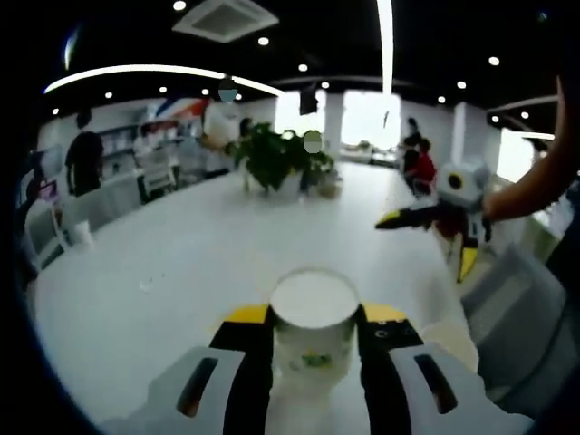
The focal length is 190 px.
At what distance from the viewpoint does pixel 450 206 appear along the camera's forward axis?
0.827 ft

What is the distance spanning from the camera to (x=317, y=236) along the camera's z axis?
50.3cm

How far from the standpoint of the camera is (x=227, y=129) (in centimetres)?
128.6

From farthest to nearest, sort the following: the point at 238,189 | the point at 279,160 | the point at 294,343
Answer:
the point at 238,189
the point at 279,160
the point at 294,343

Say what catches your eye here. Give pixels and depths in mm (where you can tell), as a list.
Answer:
- small white cup [82, 234]
- white table [181, 263]: 359 mm
- ceiling vent [225, 18]
- potted plant [276, 159]: 647 mm
- paper cup [314, 331]: 85 mm

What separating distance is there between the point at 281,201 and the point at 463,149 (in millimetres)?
4527

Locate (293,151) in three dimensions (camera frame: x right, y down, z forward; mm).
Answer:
(-57, -250, 651)

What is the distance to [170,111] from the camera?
3.417m

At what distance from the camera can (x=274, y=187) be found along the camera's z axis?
0.703m

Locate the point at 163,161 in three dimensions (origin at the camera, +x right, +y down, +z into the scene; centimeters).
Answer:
(-202.9, -84.6, 202.4)

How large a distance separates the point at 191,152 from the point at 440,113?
18.129ft

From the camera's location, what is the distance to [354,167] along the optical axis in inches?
64.44

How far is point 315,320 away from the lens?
8.9 cm

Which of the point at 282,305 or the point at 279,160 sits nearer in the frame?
the point at 282,305

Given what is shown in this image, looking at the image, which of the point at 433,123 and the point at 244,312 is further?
the point at 433,123

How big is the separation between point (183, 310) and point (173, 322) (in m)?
0.030

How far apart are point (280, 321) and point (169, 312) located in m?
0.282

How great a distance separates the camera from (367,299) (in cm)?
30.5
